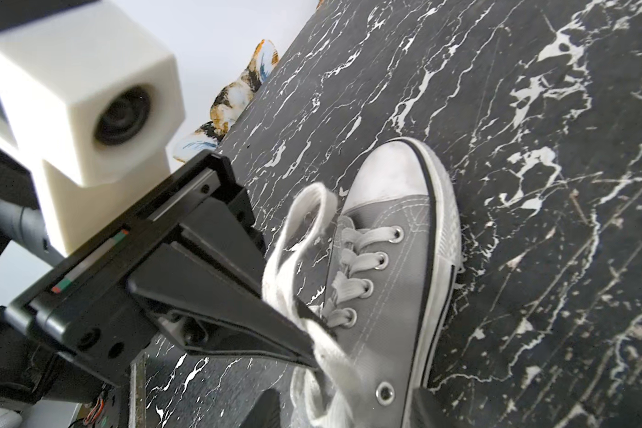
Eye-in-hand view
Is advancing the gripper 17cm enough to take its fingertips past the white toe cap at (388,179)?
yes

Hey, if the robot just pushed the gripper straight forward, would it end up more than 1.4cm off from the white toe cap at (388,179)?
yes

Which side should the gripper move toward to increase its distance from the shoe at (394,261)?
left

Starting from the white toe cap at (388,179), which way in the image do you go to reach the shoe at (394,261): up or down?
down

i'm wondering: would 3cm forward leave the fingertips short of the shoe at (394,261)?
yes

